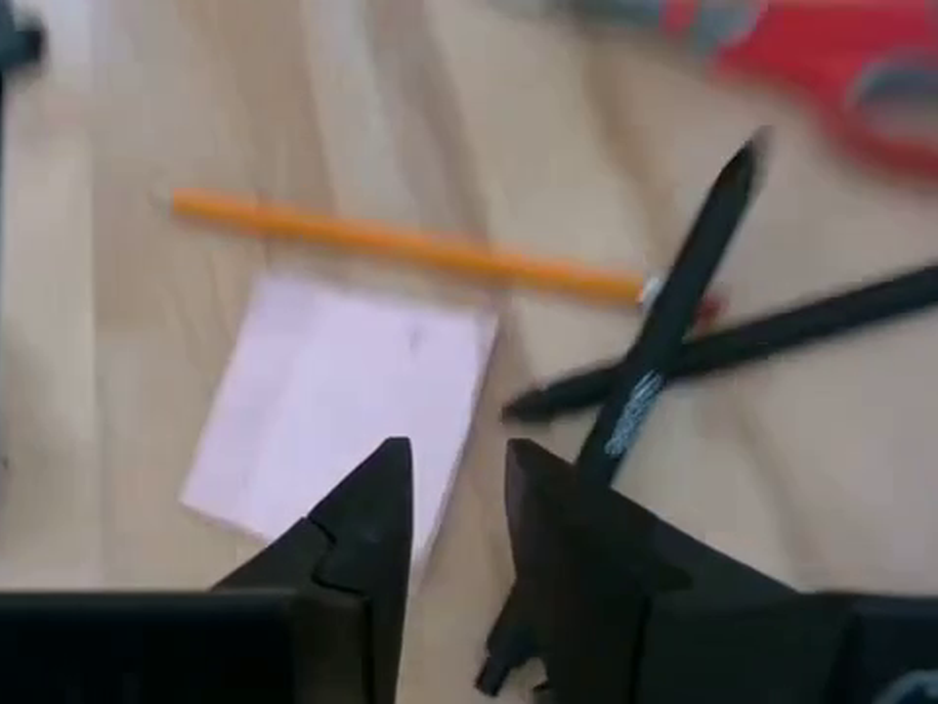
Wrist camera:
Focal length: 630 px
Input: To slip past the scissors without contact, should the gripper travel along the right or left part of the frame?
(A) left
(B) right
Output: A
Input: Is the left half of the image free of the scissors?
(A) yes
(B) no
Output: A
